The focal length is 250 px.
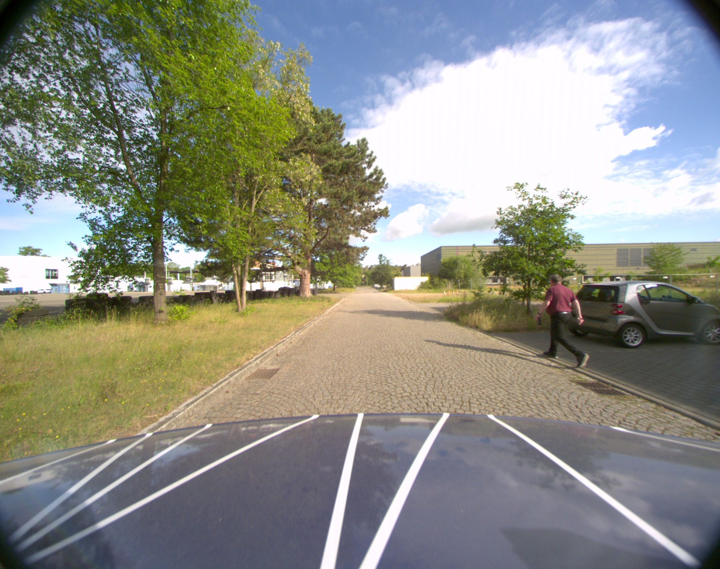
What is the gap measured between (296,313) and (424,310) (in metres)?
8.27

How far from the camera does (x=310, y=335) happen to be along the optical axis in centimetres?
879

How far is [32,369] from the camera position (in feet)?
12.6

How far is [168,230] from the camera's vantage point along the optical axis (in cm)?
892

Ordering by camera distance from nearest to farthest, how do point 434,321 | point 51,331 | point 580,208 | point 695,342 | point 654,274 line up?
point 695,342 → point 51,331 → point 580,208 → point 434,321 → point 654,274

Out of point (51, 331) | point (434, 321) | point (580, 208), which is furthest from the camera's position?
point (434, 321)

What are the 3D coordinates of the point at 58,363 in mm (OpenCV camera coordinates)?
(-5322, 1330, 4437)

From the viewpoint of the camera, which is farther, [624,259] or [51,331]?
[624,259]

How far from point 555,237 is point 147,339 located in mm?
12396

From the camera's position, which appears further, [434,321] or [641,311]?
[434,321]

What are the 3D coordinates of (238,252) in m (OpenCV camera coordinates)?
(-4.39, -1.23, 9.02)

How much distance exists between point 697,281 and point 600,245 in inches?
824

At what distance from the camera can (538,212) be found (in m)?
9.48

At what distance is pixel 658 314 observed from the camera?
5.80m

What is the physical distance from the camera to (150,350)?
16.5ft

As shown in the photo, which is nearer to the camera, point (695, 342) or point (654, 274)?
point (695, 342)

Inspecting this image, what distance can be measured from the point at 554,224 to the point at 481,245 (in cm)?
5661

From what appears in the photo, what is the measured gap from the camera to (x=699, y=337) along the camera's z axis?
5.80m

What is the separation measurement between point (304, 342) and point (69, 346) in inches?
216

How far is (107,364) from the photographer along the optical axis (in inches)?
181

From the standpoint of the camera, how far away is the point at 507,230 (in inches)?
422

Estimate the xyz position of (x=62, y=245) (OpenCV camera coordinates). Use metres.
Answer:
(-10.39, -1.44, 8.77)

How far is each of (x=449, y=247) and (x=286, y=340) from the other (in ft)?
194
